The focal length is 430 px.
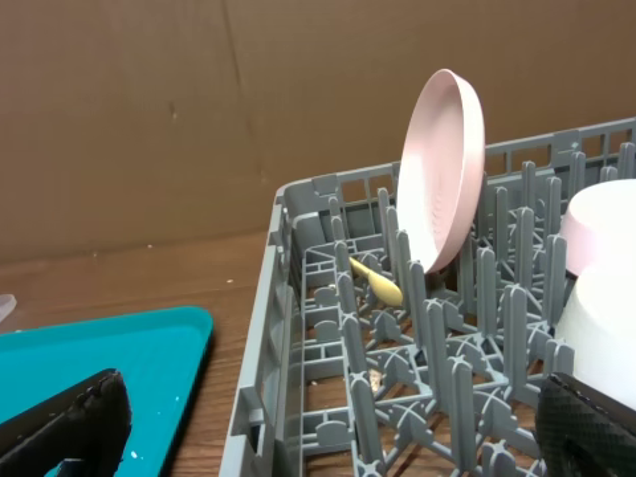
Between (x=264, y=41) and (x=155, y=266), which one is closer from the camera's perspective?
(x=264, y=41)

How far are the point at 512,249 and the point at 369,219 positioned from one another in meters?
0.16

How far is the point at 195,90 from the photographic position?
1.876 ft

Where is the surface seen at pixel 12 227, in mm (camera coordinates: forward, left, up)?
(703, 492, 18)

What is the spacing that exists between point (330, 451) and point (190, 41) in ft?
1.64

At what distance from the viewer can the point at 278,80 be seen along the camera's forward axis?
0.56 metres

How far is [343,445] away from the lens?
0.28 meters

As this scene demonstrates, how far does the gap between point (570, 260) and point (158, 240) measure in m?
0.57

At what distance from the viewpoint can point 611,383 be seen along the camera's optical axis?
220 millimetres

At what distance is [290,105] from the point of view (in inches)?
22.40

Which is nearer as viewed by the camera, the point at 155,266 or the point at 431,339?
the point at 431,339

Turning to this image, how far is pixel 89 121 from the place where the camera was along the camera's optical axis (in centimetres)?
60.7

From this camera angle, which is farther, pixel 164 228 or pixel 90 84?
pixel 164 228

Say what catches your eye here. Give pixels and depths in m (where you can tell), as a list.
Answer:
- grey dish rack [296, 305]
- yellow spoon [374, 281]: 0.346 m
- bare teal tray [57, 365]: 0.441 m
- upright pink plate [443, 167]: 0.410 m

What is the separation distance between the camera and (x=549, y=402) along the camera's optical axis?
89 millimetres

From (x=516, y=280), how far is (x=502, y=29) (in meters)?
0.31

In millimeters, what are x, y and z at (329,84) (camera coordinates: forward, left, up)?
(552, -15, 199)

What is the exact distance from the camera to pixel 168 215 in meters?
0.66
